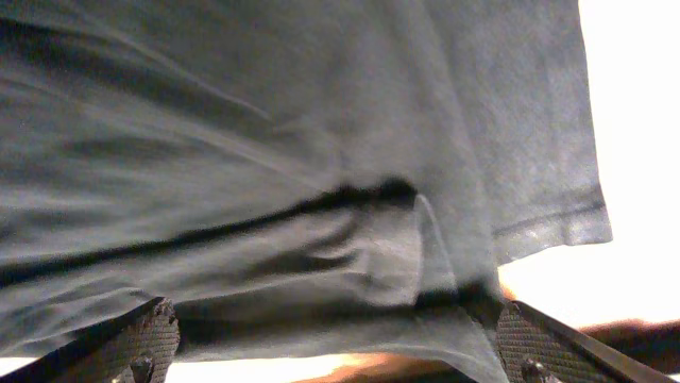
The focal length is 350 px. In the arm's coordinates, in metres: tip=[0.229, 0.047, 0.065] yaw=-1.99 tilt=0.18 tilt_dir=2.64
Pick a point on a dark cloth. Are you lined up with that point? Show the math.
Dark cloth: at (289, 163)
Where the gripper would land: (340, 174)
Offset right in the picture ≈ -0.022 m
Offset up in the picture ≈ 0.005 m
Picture right, in the arm's axes = (cos(yaw), sin(yaw)) = (cos(-1.99), sin(-1.99)) = (-0.407, -0.913)
Picture up, in the arm's axes = (-sin(yaw), cos(yaw)) = (0.913, -0.407)
Move = offset right × picture right + offset up × picture up = -0.022 × (-0.407, -0.913) + 0.005 × (0.913, -0.407) = (0.014, 0.018) m
New position = tip + move = (0.229, 0.047) + (0.014, 0.018) = (0.243, 0.065) m
Length of the move = √(0.014² + 0.018²) = 0.023 m
Lined up (within 0.02 m)? 0.023 ≥ 0.02, so no
